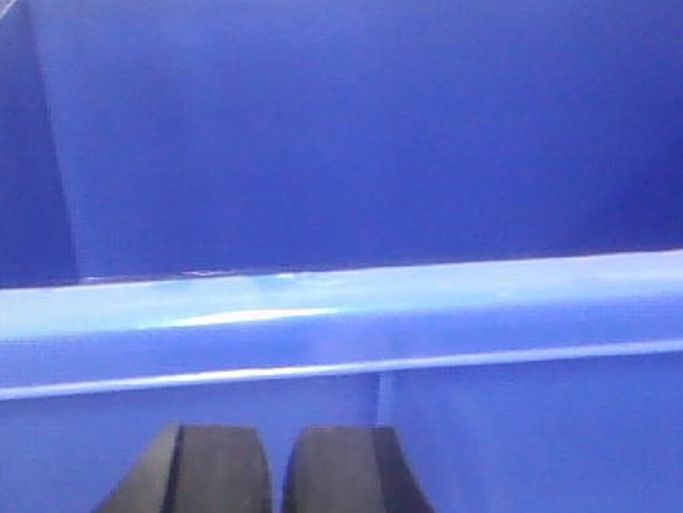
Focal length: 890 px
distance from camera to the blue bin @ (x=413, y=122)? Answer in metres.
0.504 m.
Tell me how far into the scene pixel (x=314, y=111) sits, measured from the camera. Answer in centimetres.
49.4 cm.
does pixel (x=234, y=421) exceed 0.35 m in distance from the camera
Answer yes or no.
No.
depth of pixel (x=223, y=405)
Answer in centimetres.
17.7 cm.
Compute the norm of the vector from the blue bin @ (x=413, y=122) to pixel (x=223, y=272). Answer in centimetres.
13.9 cm.
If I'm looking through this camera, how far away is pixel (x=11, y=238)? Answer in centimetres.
36.9 cm.
